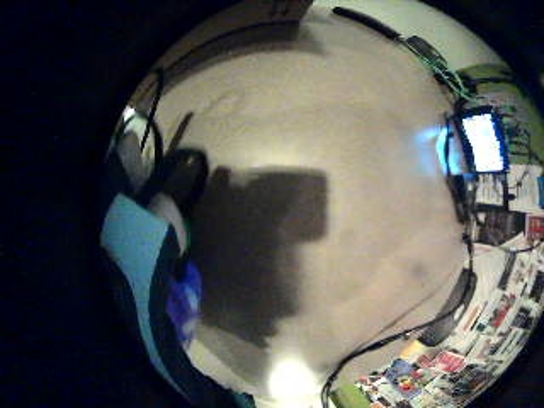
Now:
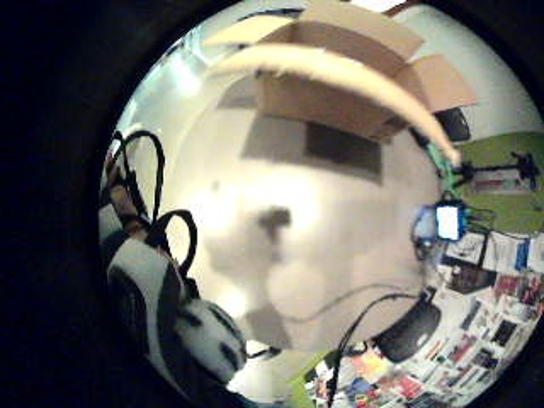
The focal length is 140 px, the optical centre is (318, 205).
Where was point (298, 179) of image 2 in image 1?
out of view
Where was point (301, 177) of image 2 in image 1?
out of view
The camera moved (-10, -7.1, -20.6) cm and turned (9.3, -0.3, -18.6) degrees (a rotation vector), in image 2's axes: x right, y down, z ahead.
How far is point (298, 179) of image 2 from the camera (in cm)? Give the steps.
Match in image 1: out of view, so can't triangulate
Estimated depth ≈ 25.1 cm
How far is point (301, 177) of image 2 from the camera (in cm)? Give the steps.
Match in image 1: out of view, so can't triangulate
Estimated depth ≈ 25.3 cm
